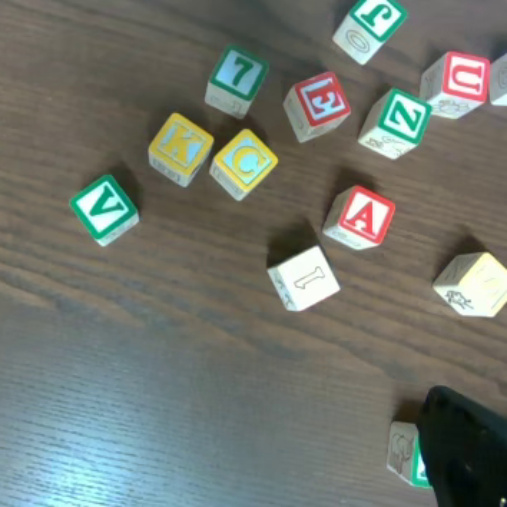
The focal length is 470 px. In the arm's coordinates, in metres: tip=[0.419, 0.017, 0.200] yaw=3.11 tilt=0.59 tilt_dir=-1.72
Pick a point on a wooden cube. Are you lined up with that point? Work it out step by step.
Wooden cube: at (477, 285)
Where the gripper would land: (163, 345)
Error right in the picture ~ 0.192 m
Error up in the picture ~ 0.039 m
Picture right, in the arm's axes = (cos(yaw), sin(yaw)) = (cos(3.11), sin(3.11)) = (-1.000, 0.032)
Picture up, in the arm's axes = (-sin(yaw), cos(yaw)) = (-0.032, -1.000)
Move = error right * picture right + error up * picture up = 0.192 * (-1.000, 0.032) + 0.039 * (-0.032, -1.000) = (-0.193, -0.033) m
Target = tip + move = (0.419, 0.017) + (-0.193, -0.033) = (0.226, -0.016) m
Length of the move = sqrt((-0.193)**2 + (-0.033)**2) = 0.196 m
Lined up (within 0.02 m)? 0.196 >= 0.02, so no
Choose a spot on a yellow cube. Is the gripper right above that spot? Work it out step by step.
Yellow cube: at (244, 162)
Where the gripper would land: (163, 345)
Error right in the picture ~ 0.046 m
Error up in the picture ~ 0.111 m
Picture right, in the arm's axes = (cos(yaw), sin(yaw)) = (cos(3.11), sin(3.11)) = (-1.000, 0.032)
Picture up, in the arm's axes = (-sin(yaw), cos(yaw)) = (-0.032, -1.000)
Move = error right * picture right + error up * picture up = 0.046 * (-1.000, 0.032) + 0.111 * (-0.032, -1.000) = (-0.050, -0.110) m
Target = tip + move = (0.419, 0.017) + (-0.050, -0.110) = (0.369, -0.093) m
Length of the move = sqrt((-0.050)**2 + (-0.110)**2) = 0.121 m
Lined up (within 0.02 m)? 0.121 >= 0.02, so no
